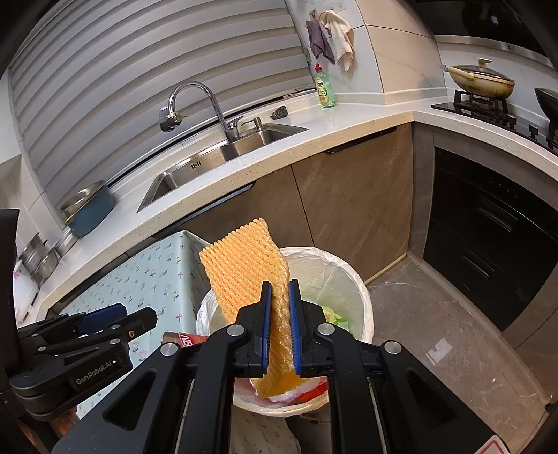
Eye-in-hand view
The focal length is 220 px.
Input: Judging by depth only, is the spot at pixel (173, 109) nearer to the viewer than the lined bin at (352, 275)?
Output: no
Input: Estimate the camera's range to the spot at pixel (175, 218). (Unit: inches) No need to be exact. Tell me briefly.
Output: About 19in.
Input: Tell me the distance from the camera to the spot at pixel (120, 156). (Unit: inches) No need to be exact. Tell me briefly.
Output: Depth: 32in.
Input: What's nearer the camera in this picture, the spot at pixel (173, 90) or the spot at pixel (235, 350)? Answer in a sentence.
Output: The spot at pixel (235, 350) is nearer the lens.
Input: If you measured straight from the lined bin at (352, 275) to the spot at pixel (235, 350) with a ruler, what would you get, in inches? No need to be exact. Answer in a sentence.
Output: That's roughly 9in.
